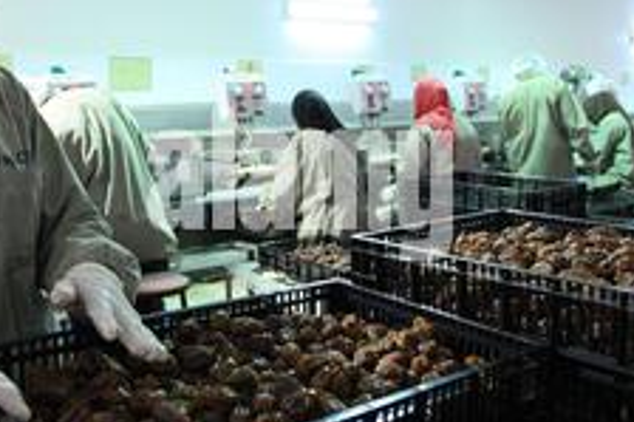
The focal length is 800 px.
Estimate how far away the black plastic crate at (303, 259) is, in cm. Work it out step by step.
Endpoints: (256, 258), (351, 259)
True size ≈ 29.1 cm
Size in the image = sqrt((351 - 256)^2 + (259 - 258)^2) = 95 px
Distance = focal length * true size / size in the image = 800 * 29.1 / 95 = 245.1 cm
